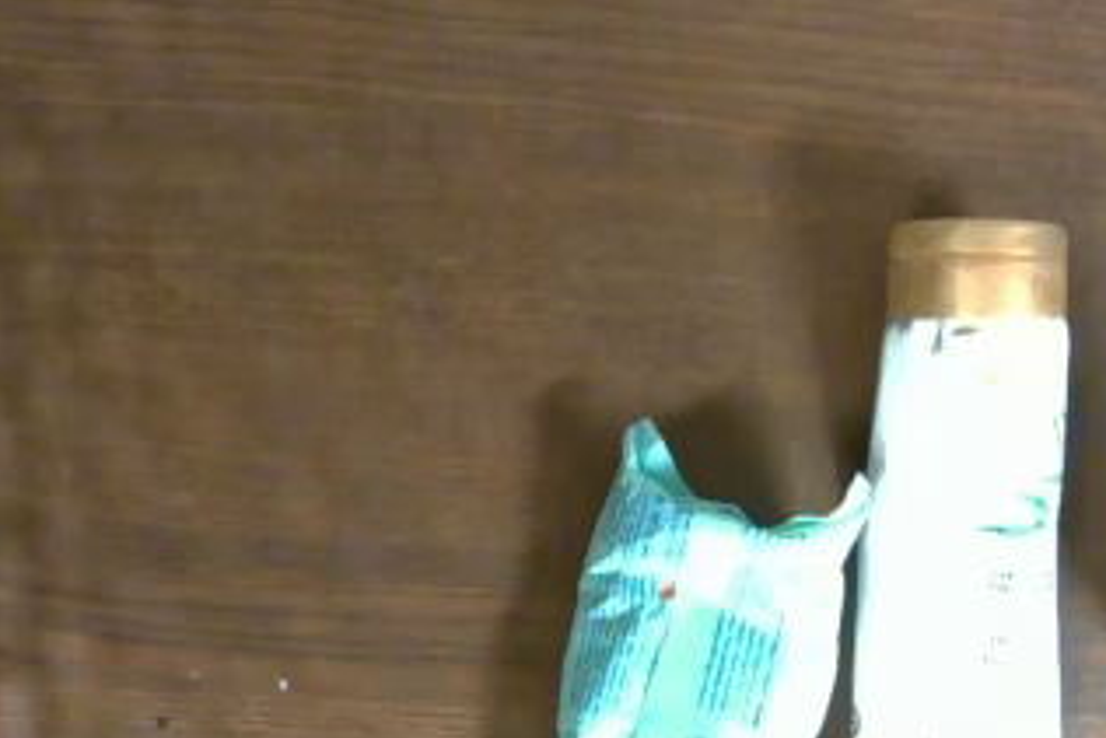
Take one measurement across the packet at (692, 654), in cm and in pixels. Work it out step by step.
Actual span ≈ 7.3 cm
Opposite edges: (572, 635), (834, 677)
Span in the image = sqrt((834 - 572)^2 + (677 - 635)^2) = 265 px
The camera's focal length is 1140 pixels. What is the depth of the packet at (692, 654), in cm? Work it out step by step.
Distance = focal length * actual span / span in the image = 1140 * 7.3 / 265 = 31.4 cm
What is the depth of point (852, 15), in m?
0.356
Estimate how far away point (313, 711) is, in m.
0.334
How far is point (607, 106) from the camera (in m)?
0.351
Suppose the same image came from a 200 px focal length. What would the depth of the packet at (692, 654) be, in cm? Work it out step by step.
Distance = focal length * actual span / span in the image = 200 * 7.3 / 265 = 5.5 cm
